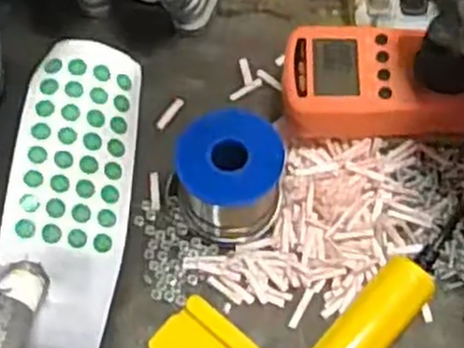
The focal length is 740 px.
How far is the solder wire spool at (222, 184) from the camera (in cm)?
47.0
